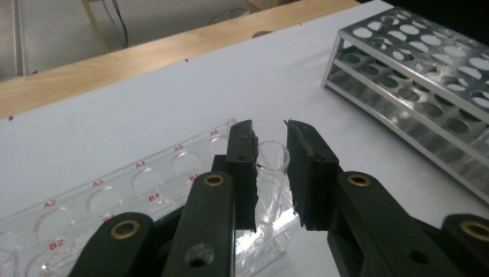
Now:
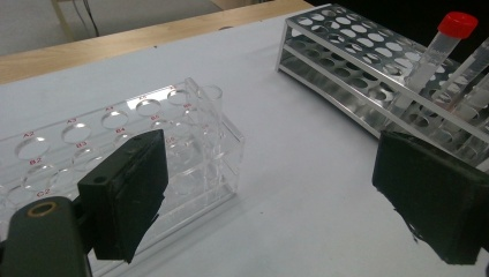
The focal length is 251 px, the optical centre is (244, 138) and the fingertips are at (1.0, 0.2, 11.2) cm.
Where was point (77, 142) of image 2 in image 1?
[104, 213]
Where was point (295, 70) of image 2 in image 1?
[345, 87]
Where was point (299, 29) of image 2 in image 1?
[355, 43]
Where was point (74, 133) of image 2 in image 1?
[101, 199]
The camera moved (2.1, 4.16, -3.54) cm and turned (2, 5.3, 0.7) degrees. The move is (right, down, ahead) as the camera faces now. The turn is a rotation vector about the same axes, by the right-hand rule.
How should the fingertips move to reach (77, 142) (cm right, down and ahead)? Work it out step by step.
In image 1: (104, 213)
Lens distortion: small
Without the rotation = (104, 213) rotated by (-2, -5.3, -0.7) degrees = (71, 229)
Shift in y = 229 - 142 = 87 px
Pixels from centre = 229 - 138 = 91 px
Depth = (focal length · move down - pixels from centre · move ahead) / shift = (251 · 4.16 - 91 · (-3.54)) / 87 = (1044.16 - (-322.14)) / 87 = 1366.3 / 87 = 15.7 cm
Right of the camera = (x - centre x) · depth / focal length = (77 - 244) · 15.7 / 251 = -10.4 cm
Down from the camera = (y - centre y) · depth / focal length = (142 - 138) · 15.7 / 251 = 0.3 cm
From the fingertips = (right, down, depth) - fingertips = (-10.4, 0.3, 15.7) - (1.0, 0.2, 11.2) = (-11.4, 0.1, 4.5) cm
Between the fingers? no
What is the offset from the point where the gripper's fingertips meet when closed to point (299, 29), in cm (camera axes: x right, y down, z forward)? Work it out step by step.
In image 1: (355, 43)
Lens distortion: small
Without the rotation = (355, 43) rotated by (-2, -5.3, -0.7) degrees = (326, 55)
Shift in x = 326 - 299 = 27 px
Pixels from centre = 326 - 244 = 82 px
Depth = (focal length · move right - pixels from centre · move ahead) / shift = (251 · 2.1 - 82 · (-3.54)) / 27 = (527.1 - (-290.28)) / 27 = 817.38 / 27 = 30.3 cm
Right of the camera ≈ 6.7 cm
Down from the camera ≈ -13.3 cm
From the fingertips = (right, down, depth) - fingertips = (6.7, -13.3, 30.3) - (1.0, 0.2, 11.2) = (5.7, -13.5, 19.1) cm
Between the fingers? no
